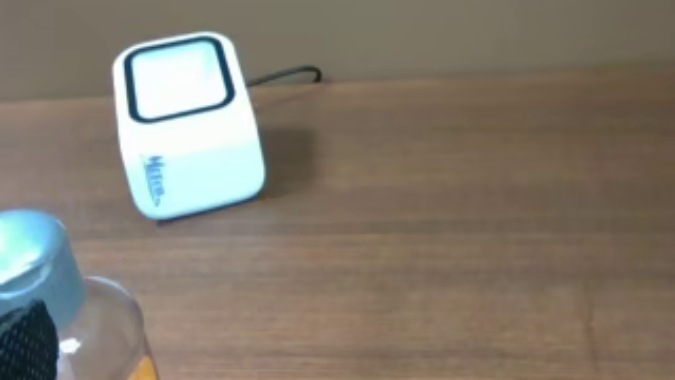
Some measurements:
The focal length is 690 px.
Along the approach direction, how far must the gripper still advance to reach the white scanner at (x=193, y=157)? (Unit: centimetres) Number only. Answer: 32
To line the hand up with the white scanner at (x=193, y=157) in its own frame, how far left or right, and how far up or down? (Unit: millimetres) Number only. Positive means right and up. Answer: [-128, -154]
